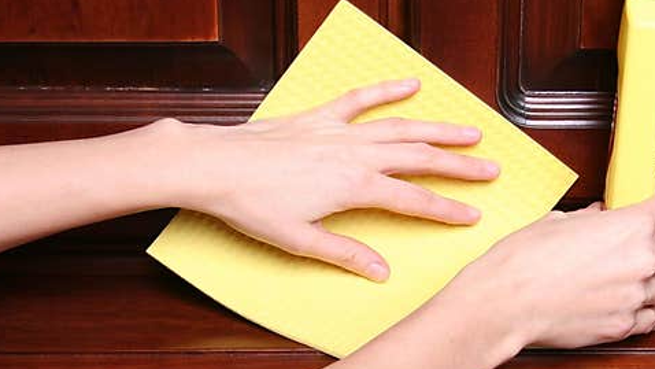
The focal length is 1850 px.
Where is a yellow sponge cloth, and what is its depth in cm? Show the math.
Location: (399, 239)
Endpoints: (226, 305), (493, 111)
Size in pixels = √((493 - 226)² + (305 - 111)²) = 330 px
Real size ≈ 19.0 cm
Distance from the camera = focal length × real size / size in pixels = 1850 × 19.0 / 330 = 106.5 cm
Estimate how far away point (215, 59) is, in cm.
111.1
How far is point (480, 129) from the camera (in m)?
1.07
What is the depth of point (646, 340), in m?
1.03
